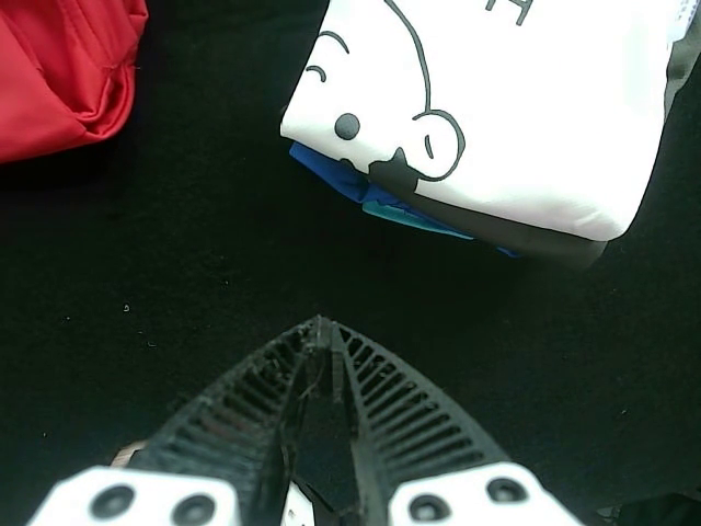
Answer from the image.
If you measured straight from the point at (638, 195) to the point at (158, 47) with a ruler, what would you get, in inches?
9.2 in
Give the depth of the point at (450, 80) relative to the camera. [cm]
20.0 cm
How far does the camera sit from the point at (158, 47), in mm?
251 mm
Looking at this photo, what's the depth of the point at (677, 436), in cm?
32.0 cm
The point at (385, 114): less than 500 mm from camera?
yes
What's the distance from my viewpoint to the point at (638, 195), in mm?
204 mm
